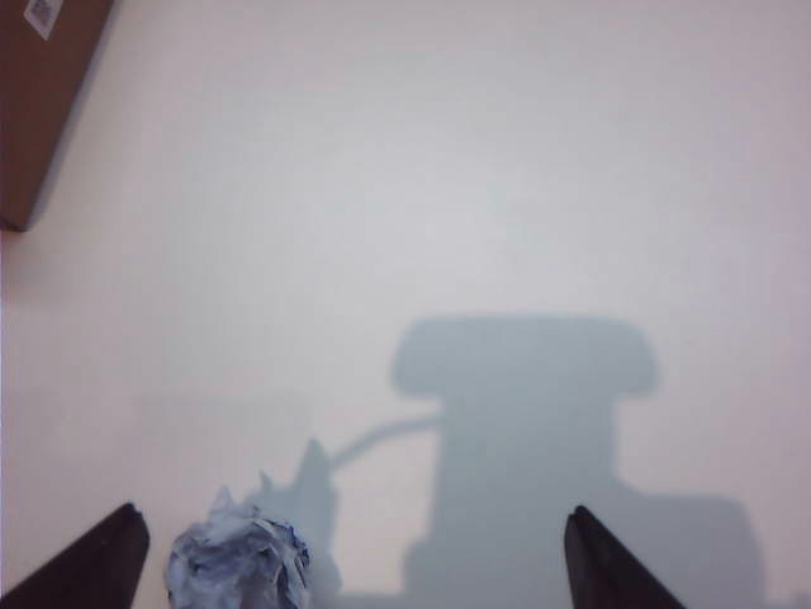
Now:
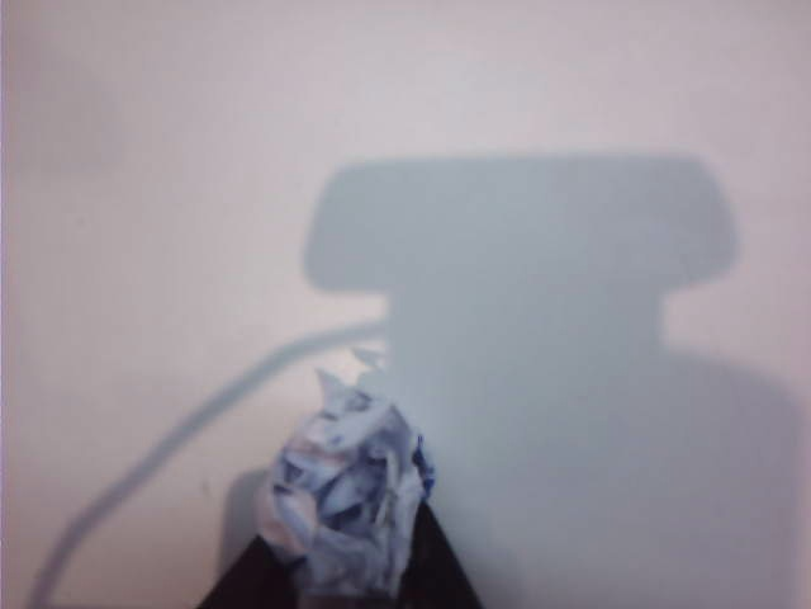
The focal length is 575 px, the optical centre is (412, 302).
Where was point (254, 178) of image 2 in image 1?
[213, 363]
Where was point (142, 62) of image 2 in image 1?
[150, 297]
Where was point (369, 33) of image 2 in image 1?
[284, 279]
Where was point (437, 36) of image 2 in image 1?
[323, 281]
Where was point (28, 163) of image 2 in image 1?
[74, 357]
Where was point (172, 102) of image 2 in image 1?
[167, 320]
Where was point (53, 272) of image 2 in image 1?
[84, 424]
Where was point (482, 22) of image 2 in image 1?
[348, 273]
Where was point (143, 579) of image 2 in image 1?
out of view
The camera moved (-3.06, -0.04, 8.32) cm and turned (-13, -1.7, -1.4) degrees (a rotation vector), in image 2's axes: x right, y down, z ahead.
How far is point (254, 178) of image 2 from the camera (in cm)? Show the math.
Match in image 1: (213, 363)
Lens distortion: small
Corrected for the turn = (213, 363) rotated by (13, 1.7, 1.4) degrees = (232, 227)
Shift in y = 227 - 178 = 49 px
Pixels from centre = 227 - 302 = -75 px
Depth = (focal length * move down - pixels from centre * move ahead) / shift = (575 * (-0.04) - (-75) * 8.32) / 49 = (-23 - (-624)) / 49 = 601 / 49 = 12.3 cm
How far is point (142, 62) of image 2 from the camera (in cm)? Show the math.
Match in image 1: (150, 297)
Lens distortion: small
Corrected for the turn = (150, 297) rotated by (13, 1.7, 1.4) degrees = (165, 159)
Shift in y = 159 - 62 = 97 px
Pixels from centre = 159 - 302 = -143 px
Depth = (focal length * move down - pixels from centre * move ahead) / shift = (575 * (-0.04) - (-143) * 8.32) / 97 = (-23 - (-1189.76)) / 97 = 1166.76 / 97 = 12.0 cm
